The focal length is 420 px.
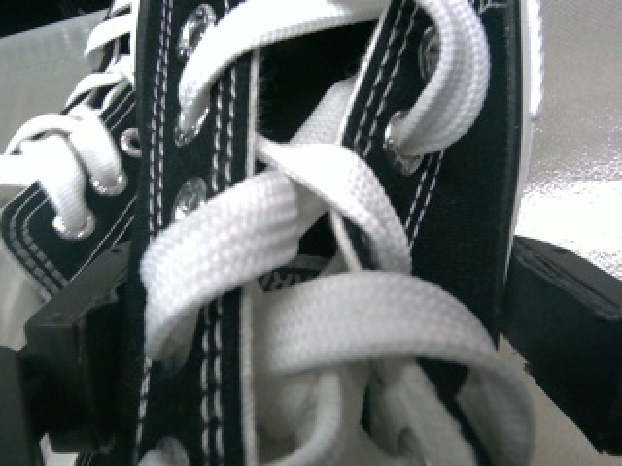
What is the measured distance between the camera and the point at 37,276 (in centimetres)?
10.9

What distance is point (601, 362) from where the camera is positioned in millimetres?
70

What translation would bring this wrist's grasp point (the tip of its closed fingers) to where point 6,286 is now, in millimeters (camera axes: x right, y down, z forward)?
(-93, 9, 7)

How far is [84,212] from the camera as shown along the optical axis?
4.52 inches

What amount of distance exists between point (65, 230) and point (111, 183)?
1.8 cm

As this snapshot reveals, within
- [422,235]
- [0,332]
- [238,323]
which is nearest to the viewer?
[238,323]

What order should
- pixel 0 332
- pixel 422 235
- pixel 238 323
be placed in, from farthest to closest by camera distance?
pixel 0 332
pixel 422 235
pixel 238 323

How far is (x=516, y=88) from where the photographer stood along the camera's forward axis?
0.236 feet

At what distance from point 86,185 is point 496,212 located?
104mm

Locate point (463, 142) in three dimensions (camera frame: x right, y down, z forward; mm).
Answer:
(26, -16, 74)

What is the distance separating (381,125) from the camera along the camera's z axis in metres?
0.069

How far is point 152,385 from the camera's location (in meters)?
0.060

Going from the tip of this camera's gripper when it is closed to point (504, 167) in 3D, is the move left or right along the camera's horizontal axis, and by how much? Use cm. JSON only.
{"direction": "right", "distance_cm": 2.9}

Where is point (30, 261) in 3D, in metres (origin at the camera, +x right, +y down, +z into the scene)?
(-0.078, 0.008, 0.113)

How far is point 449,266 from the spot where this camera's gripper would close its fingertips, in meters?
0.041

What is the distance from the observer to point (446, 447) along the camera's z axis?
6.2 cm

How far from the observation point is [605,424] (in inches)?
2.77

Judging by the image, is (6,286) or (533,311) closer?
(533,311)

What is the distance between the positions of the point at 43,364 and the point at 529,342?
0.283ft

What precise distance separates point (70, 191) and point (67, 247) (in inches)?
0.61

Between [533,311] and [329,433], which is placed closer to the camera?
[329,433]

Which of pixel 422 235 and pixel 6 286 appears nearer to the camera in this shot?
pixel 422 235

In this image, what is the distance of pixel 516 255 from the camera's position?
3.43 inches

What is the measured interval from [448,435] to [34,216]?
4.44 inches

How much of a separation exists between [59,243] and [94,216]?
0.038 ft

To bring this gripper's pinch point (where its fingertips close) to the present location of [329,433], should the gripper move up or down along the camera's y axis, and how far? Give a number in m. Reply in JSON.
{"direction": "down", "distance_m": 0.021}

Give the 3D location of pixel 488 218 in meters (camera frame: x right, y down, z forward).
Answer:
(0.031, -0.003, 0.076)
